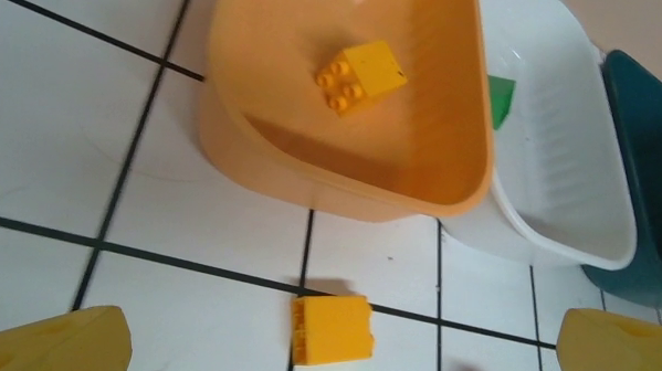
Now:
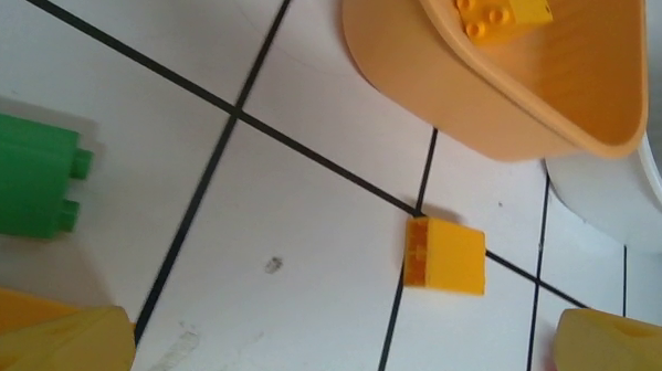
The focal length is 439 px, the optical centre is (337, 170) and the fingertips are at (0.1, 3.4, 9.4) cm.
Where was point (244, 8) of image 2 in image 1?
[98, 143]
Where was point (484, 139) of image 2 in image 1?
[352, 212]
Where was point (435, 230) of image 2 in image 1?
[311, 309]
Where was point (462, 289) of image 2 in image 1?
[347, 358]
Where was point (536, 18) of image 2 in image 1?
[389, 85]
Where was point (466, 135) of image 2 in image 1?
[336, 211]
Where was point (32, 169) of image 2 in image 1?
out of view
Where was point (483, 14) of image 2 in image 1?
[340, 90]
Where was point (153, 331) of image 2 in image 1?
out of view
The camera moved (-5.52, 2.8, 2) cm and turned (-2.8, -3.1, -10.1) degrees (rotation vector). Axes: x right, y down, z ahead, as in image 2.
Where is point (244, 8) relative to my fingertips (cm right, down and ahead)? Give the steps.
In image 1: (98, 143)
Lens distortion: small
With the camera's turn undone = (98, 143) rotated by (2.8, 3.1, 10.1) degrees = (136, 84)
Disparity in x = 136 - 244 = -108 px
Pixels from centre = 136 - 337 = -201 px
Depth = (focal length * move right - pixels from centre * move ahead) / disparity = (439 * (-5.52) - (-201) * 2) / (-108) = (-2423.28 - (-402)) / (-108) = -2021.28 / (-108) = 18.7 cm
Right of the camera = (x - centre x) * depth / focal length = (244 - 337) * 18.7 / 439 = -4.0 cm
Down from the camera = (y - centre y) * depth / focal length = (8 - 170) * 18.7 / 439 = -6.9 cm
Offset = (right, down, depth) - fingertips = (-4.0, -6.9, 18.7) - (0.1, 3.4, 9.4) = (-4.1, -10.3, 9.3) cm
Between the fingers? no
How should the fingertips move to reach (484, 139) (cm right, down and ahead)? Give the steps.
In image 1: (352, 212)
Lens distortion: small
With the camera's turn undone = (352, 212) rotated by (2.8, 3.1, 10.1) degrees = (370, 195)
Disparity in x = 370 - 484 = -114 px
Pixels from centre = 370 - 337 = 33 px
Depth = (focal length * move right - pixels from centre * move ahead) / disparity = (439 * (-5.52) - 33 * 2) / (-114) = (-2423.28 - 66) / (-114) = -2489.28 / (-114) = 21.8 cm
Right of the camera = (x - centre x) * depth / focal length = (484 - 337) * 21.8 / 439 = 7.3 cm
Down from the camera = (y - centre y) * depth / focal length = (139 - 170) * 21.8 / 439 = -1.5 cm
Offset = (right, down, depth) - fingertips = (7.3, -1.5, 21.8) - (0.1, 3.4, 9.4) = (7.2, -4.9, 12.4) cm
Between the fingers? no
